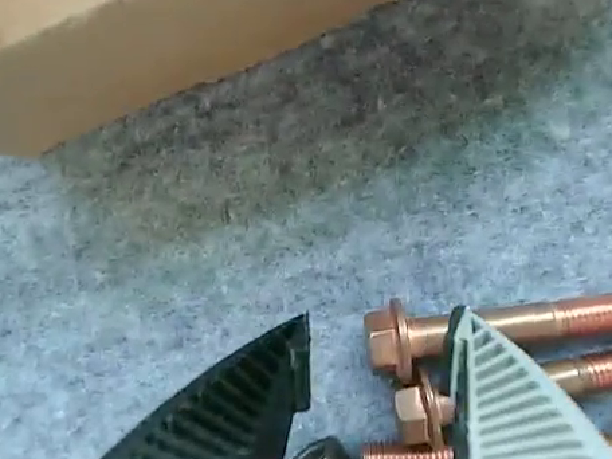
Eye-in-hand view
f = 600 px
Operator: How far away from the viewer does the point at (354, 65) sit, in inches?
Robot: 5.9 inches.
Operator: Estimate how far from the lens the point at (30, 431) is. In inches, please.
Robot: 6.4 inches.
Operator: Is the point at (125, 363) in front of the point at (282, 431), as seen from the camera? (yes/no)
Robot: No.
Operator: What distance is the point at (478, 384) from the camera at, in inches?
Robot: 3.9 inches.
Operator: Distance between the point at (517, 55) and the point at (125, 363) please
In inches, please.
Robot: 4.9 inches.
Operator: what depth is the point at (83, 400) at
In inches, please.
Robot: 6.3 inches.
